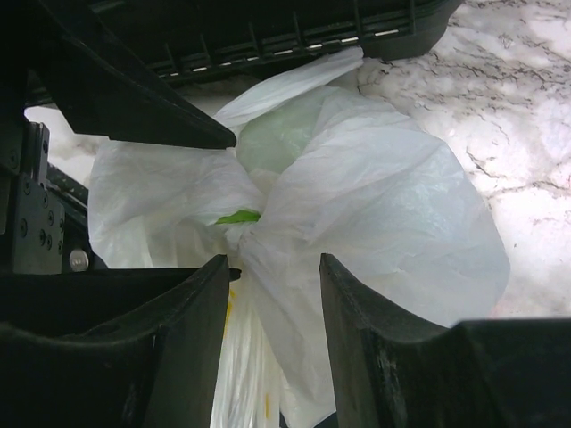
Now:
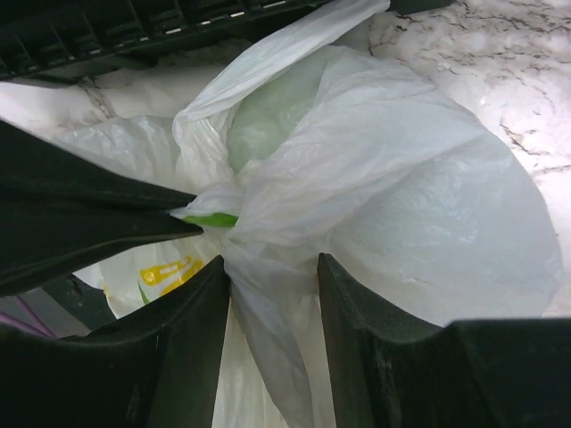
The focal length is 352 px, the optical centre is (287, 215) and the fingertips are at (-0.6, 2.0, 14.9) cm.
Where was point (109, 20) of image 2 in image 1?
[148, 59]
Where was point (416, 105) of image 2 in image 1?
[395, 130]
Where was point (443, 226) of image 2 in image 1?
[418, 227]
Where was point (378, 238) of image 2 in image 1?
[369, 235]
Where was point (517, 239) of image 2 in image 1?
[475, 240]
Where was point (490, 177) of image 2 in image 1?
[450, 188]
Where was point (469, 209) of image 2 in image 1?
[436, 215]
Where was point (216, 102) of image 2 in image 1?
[237, 117]
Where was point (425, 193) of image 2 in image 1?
[403, 199]
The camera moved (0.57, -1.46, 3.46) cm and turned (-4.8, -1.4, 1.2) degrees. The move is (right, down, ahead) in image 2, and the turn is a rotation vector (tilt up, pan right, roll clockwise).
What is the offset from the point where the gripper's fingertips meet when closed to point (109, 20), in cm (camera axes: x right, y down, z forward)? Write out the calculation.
Same point in image 1: (148, 59)
Lens distortion: small
With the camera's turn undone = (148, 59) rotated by (4.8, 1.4, -1.2) degrees = (149, 27)
Disparity in x = 149 - 109 = 40 px
Pixels from centre = 149 - 287 = -138 px
Depth = (focal length * move right - pixels from centre * move ahead) / disparity = (352 * 0.57 - (-138) * 3.46) / 40 = (200.64 - (-477.48)) / 40 = 678.12 / 40 = 17.0 cm
Right of the camera ≈ -8.8 cm
Down from the camera ≈ -9.6 cm
Offset = (right, down, depth) - fingertips = (-8.8, -9.6, 17.0) - (-0.6, 2.0, 14.9) = (-8.2, -11.6, 2.1) cm
Would closing now pinch that exact spot? no
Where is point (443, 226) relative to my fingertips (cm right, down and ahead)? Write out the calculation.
Same point in image 1: (418, 227)
Lens distortion: small
With the camera's turn undone = (418, 227) rotated by (4.8, 1.4, -1.2) degrees = (428, 195)
Disparity in y = 195 - 226 = -31 px
Pixels from centre = 195 - 215 = -20 px
Depth = (focal length * move down - pixels from centre * move ahead) / disparity = (352 * (-1.46) - (-20) * 3.46) / (-31) = (-513.92 - (-69.2)) / (-31) = -444.72 / (-31) = 14.3 cm
Right of the camera = (x - centre x) * depth / focal length = (443 - 287) * 14.3 / 352 = 6.3 cm
Down from the camera = (y - centre y) * depth / focal length = (226 - 215) * 14.3 / 352 = 0.4 cm
Offset = (right, down, depth) - fingertips = (6.3, 0.4, 14.3) - (-0.6, 2.0, 14.9) = (6.9, -1.6, -0.6) cm
Would closing now pinch that exact spot? no
